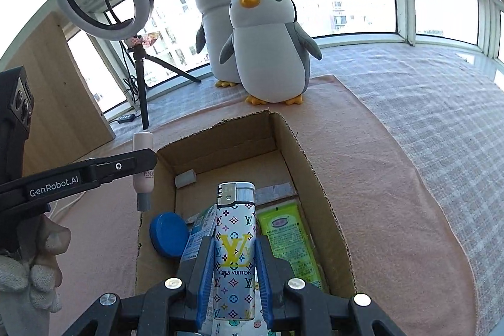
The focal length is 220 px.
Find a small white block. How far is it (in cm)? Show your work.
Position in the image: (186, 178)
Endpoints: (174, 184), (196, 174)
Size in pixels = √((196 - 174)² + (184 - 174)²) = 24 px
Actual size ≈ 3.4 cm
Depth = focal length × actual size / size in pixels = 220 × 3.4 / 24 = 31.2 cm
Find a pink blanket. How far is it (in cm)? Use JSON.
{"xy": [391, 195], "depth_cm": 20.4}
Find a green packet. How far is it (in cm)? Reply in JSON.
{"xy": [290, 233], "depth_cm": 20.6}
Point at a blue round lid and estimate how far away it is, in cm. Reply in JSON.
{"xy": [168, 233], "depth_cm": 21.9}
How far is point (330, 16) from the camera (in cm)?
45.6
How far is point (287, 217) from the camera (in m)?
0.221
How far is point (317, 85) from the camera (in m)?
0.369
